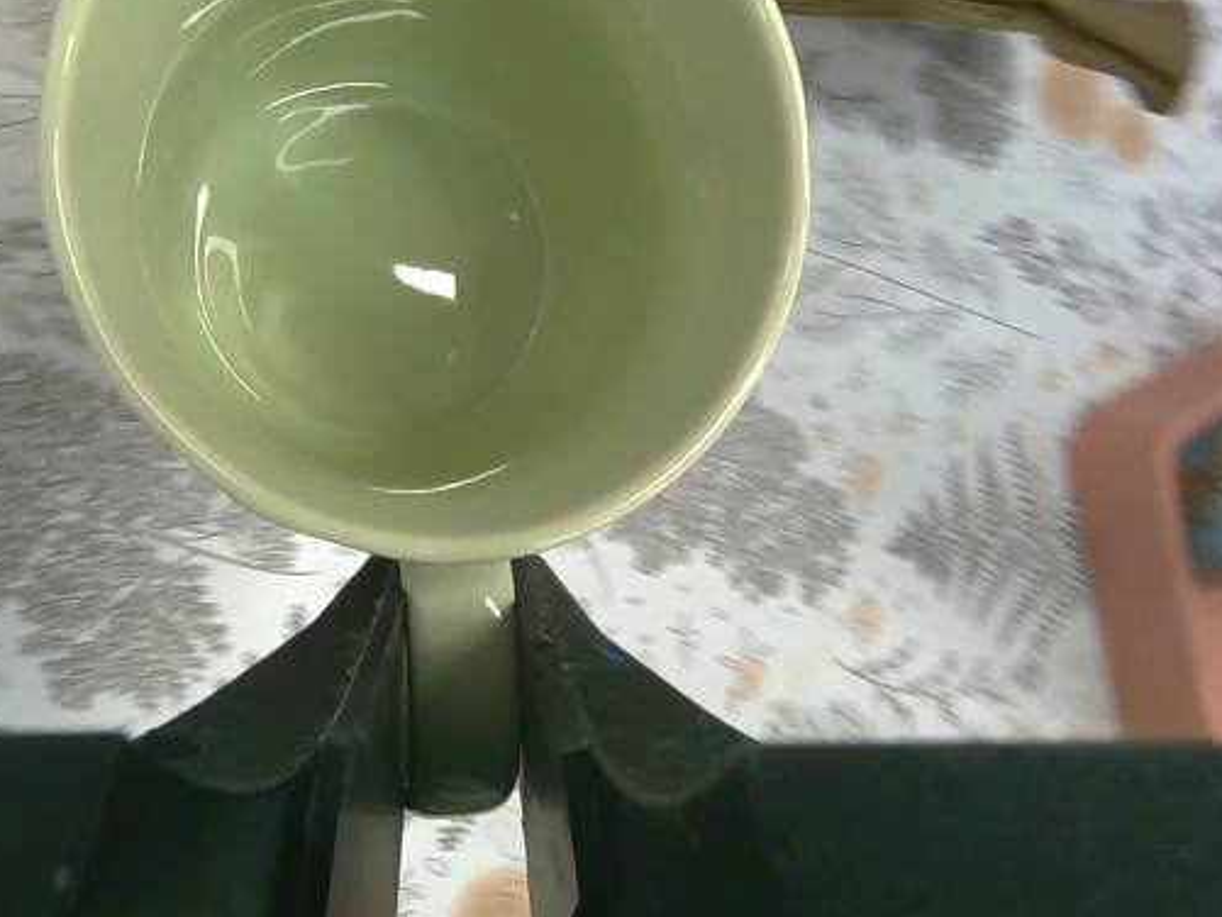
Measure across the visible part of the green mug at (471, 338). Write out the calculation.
Real size ≈ 7.8 cm
Edges: (91, 338), (774, 338)
Size in the image = 774 − 91 = 683 px
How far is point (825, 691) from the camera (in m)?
0.39
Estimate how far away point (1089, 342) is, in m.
0.43
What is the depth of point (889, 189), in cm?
39.1
